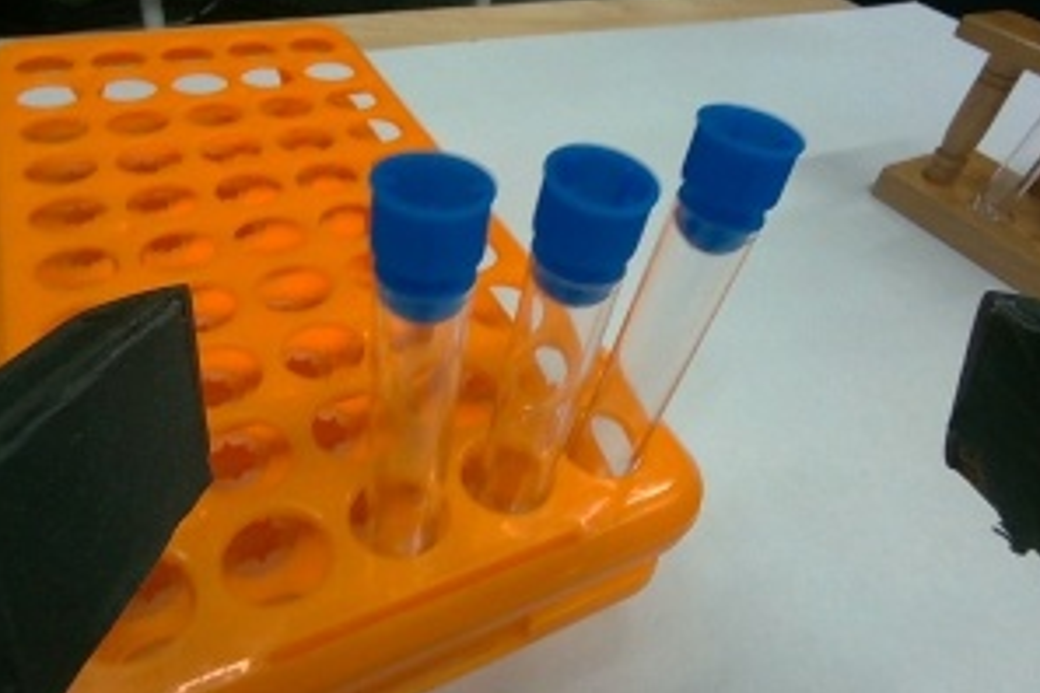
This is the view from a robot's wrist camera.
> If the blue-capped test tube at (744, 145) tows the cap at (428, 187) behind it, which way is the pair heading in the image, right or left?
right
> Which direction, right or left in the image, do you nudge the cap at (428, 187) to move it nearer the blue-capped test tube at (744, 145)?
right
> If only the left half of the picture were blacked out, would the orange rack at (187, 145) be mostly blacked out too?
yes
